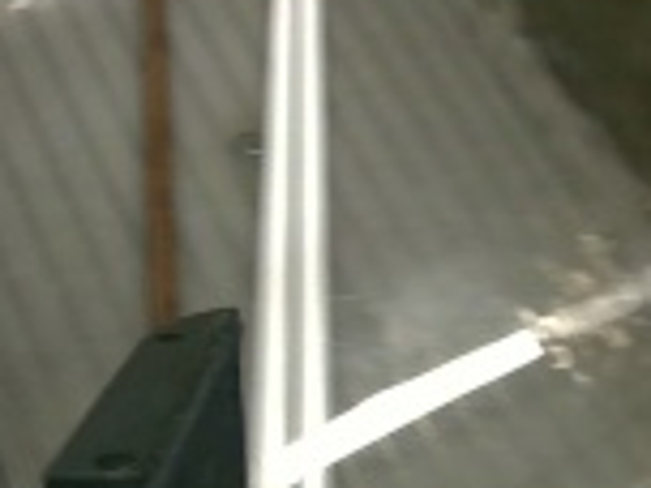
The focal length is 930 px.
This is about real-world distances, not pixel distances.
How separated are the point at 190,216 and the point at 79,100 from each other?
0.04 metres

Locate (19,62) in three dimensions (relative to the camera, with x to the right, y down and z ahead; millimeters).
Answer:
(-79, -47, 253)

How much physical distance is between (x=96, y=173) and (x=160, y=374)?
15.9 centimetres

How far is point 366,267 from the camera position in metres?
0.23

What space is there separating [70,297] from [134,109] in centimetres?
5.5

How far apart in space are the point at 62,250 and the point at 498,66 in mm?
127

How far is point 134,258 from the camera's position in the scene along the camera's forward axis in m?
0.23

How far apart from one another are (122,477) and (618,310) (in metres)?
0.18

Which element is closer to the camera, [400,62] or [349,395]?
[349,395]

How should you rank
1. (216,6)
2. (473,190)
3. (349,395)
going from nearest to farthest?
1. (349,395)
2. (473,190)
3. (216,6)

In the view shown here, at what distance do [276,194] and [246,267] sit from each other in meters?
0.02

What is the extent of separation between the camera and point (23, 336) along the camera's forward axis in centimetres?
21.8

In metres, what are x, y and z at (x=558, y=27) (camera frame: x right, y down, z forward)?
(0.067, -0.061, 0.266)

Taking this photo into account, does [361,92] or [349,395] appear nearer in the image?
[349,395]

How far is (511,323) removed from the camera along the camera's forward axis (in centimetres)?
22.8

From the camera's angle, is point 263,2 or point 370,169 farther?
point 263,2

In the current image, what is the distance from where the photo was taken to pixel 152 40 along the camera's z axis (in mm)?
258

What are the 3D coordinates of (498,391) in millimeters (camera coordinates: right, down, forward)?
(42, 36, 219)

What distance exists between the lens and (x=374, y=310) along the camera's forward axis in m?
0.23

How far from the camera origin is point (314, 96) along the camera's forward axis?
24.9 cm

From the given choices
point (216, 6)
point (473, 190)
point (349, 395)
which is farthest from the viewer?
point (216, 6)

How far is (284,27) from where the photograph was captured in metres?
0.26

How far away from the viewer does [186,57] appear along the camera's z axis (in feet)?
0.84
